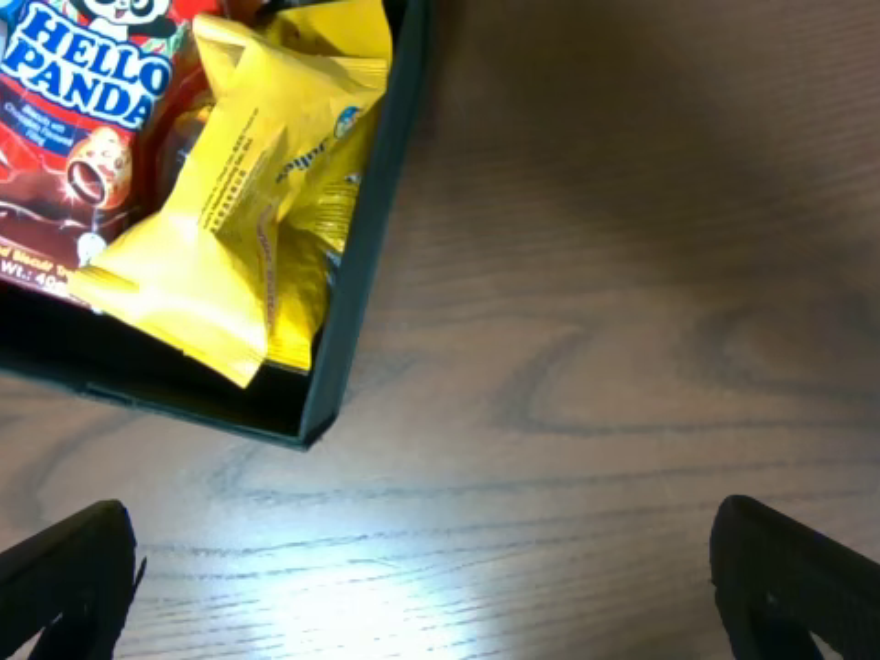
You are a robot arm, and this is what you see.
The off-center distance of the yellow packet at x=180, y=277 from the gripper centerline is 7.3 centimeters left.
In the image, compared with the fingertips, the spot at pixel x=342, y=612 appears lower.
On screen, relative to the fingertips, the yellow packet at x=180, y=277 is higher.
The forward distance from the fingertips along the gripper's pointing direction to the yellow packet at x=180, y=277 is 10.4 centimeters.
